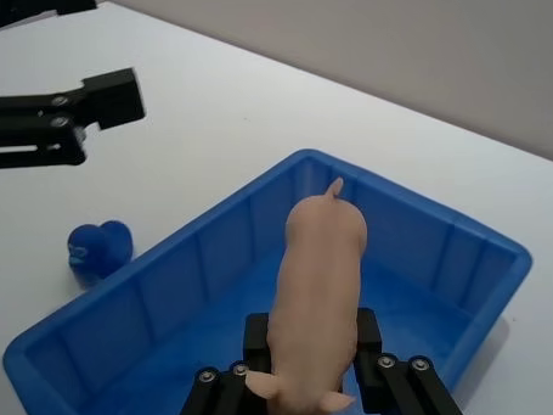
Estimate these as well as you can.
From the lens, pixel column 114, row 136 is about 0.513 m away.
The distance from pixel column 209, row 252 to pixel column 133, row 267 is 0.055 m.
Between pixel column 133, row 267 and pixel column 332, row 401, the lens is nearest to pixel column 332, row 401.
Of pixel column 285, row 172 and pixel column 201, row 229, nearest the camera position is pixel column 201, row 229.
